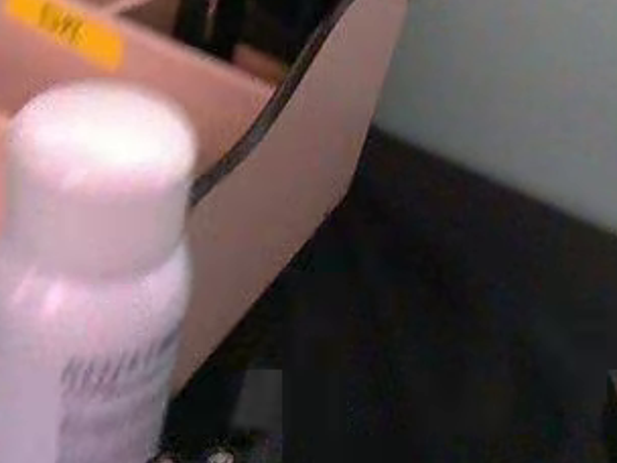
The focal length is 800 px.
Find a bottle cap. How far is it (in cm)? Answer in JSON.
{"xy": [102, 151], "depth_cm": 14.9}
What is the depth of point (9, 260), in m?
0.157
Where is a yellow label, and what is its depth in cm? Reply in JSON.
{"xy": [39, 11], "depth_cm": 28.5}
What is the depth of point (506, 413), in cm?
32.0
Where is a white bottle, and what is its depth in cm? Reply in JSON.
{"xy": [84, 275], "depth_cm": 15.5}
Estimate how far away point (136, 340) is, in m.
0.165
